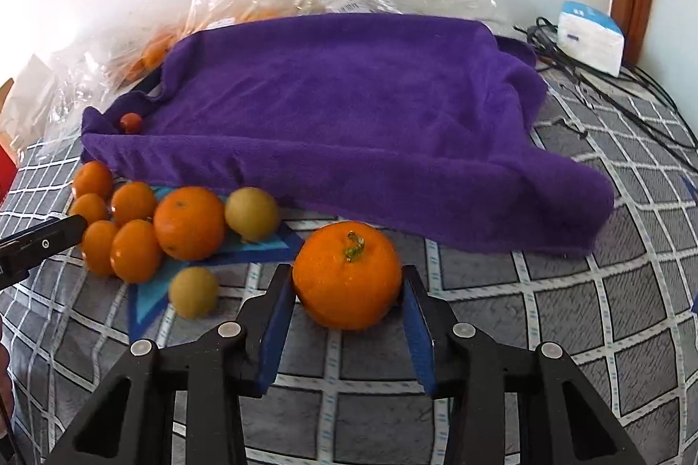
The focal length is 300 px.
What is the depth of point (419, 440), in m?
0.082
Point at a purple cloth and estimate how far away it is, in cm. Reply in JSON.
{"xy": [396, 122], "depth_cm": 18.9}
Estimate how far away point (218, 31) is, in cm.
29.7
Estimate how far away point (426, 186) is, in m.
0.125
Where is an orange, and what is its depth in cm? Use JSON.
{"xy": [347, 268], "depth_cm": 9.8}
